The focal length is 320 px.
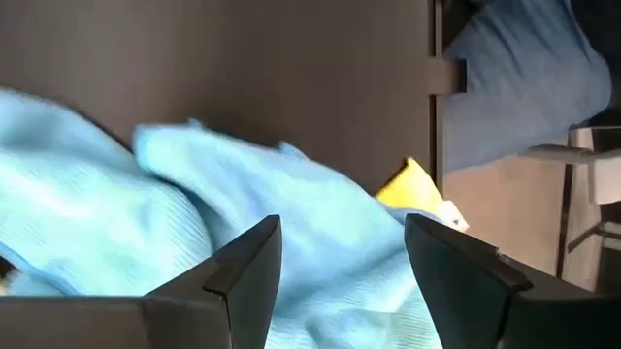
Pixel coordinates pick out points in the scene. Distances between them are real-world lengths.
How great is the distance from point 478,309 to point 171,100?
15.8 cm

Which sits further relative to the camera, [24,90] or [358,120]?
[358,120]

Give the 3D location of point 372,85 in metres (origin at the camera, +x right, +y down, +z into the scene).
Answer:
(0.038, -0.059, 0.201)

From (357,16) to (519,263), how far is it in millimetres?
169

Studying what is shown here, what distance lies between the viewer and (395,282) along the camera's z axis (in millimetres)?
167

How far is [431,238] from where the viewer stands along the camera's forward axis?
0.285 feet

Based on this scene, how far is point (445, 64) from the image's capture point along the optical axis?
21.8 centimetres

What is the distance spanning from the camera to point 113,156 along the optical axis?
143 mm

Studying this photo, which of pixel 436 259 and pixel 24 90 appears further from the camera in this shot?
pixel 24 90

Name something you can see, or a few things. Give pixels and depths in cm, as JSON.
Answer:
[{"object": "blue towel", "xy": [147, 223], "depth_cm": 13.1}]

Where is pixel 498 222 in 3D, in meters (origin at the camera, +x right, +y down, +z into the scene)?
(0.831, 0.201, 1.401)

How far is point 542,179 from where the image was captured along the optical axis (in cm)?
148.2

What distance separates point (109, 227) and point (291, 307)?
0.093 metres

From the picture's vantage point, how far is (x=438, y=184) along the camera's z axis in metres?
0.230

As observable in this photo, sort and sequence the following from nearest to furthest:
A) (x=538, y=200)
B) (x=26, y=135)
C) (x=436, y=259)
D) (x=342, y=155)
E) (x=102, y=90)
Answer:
(x=436, y=259), (x=26, y=135), (x=102, y=90), (x=342, y=155), (x=538, y=200)

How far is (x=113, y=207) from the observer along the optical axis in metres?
0.128

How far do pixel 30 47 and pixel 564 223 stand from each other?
2.085m

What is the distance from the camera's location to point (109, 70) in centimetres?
14.8
